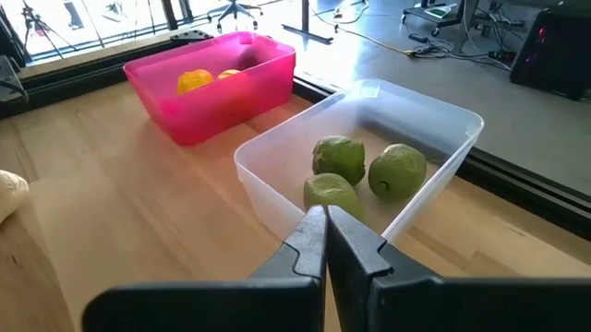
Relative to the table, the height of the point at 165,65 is 53 millimetres.
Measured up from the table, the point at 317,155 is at 35 millimetres.
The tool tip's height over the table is 121 millimetres.
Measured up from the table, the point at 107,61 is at 20 millimetres.
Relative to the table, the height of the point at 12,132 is 0 millimetres.
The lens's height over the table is 207 millimetres.
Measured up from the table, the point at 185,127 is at 26 millimetres.
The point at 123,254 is 0 millimetres above the table.
